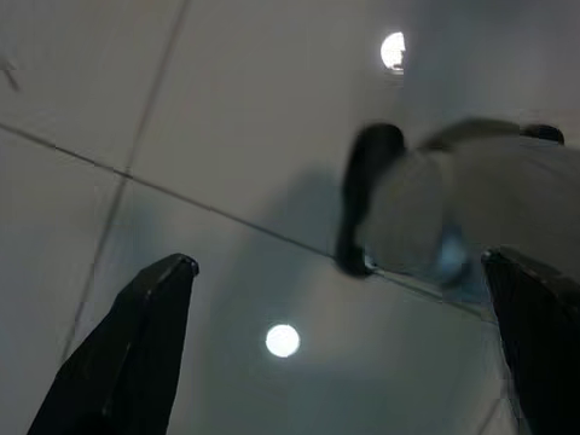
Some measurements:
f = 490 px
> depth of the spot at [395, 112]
About 60.5 centimetres
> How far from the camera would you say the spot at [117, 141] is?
About 59.7 centimetres
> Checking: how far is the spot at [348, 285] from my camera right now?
About 63.7 centimetres
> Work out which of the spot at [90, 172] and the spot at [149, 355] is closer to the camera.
The spot at [149, 355]
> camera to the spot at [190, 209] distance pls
About 62.2 centimetres
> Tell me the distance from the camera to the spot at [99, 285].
About 63.8 centimetres
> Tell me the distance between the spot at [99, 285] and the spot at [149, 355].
About 60.1 centimetres
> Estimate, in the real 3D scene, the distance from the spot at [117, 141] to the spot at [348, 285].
About 33.9 centimetres
